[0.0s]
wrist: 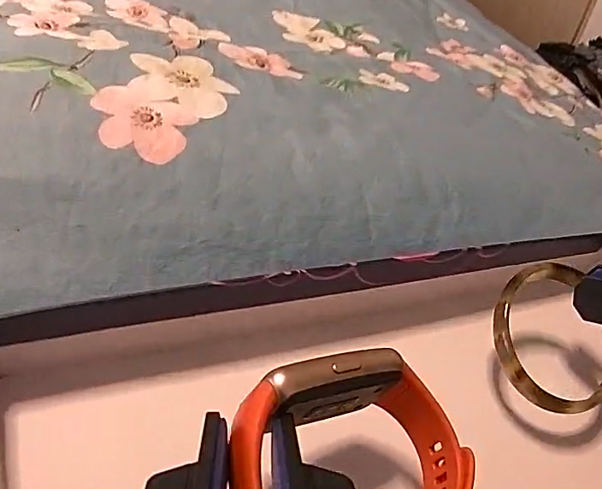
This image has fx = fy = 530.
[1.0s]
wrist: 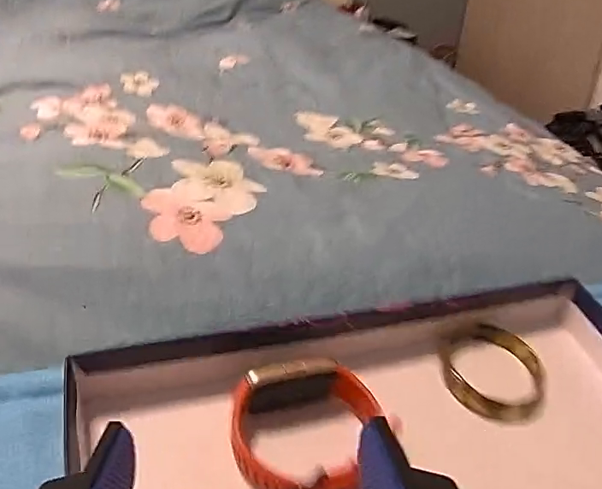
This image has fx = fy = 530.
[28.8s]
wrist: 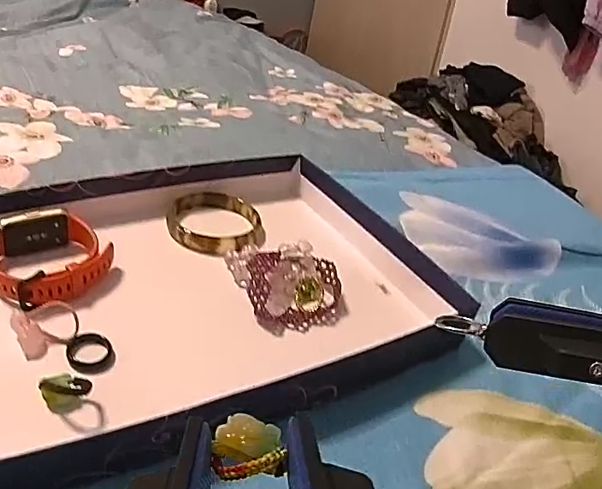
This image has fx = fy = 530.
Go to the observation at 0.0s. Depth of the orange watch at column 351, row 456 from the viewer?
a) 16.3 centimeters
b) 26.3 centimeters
a) 16.3 centimeters
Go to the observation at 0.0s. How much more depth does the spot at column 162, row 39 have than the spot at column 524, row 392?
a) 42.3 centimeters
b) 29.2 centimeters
b) 29.2 centimeters
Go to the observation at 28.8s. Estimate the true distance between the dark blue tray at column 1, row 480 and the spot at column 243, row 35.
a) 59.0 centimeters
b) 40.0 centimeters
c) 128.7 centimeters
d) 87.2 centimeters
c) 128.7 centimeters
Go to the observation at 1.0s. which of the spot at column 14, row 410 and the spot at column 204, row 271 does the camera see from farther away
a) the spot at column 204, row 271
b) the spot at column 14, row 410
a) the spot at column 204, row 271
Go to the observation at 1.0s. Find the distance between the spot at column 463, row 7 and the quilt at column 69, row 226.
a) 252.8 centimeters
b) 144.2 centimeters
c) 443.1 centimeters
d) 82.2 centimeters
a) 252.8 centimeters
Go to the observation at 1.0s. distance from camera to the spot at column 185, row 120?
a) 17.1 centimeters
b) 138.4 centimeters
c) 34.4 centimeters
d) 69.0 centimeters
d) 69.0 centimeters
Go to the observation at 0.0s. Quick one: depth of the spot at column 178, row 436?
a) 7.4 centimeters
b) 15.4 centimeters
b) 15.4 centimeters
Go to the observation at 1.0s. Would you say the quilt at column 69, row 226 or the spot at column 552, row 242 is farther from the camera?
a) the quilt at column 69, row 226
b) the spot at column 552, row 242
b) the spot at column 552, row 242
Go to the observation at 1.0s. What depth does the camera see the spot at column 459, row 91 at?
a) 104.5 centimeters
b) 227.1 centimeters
a) 104.5 centimeters
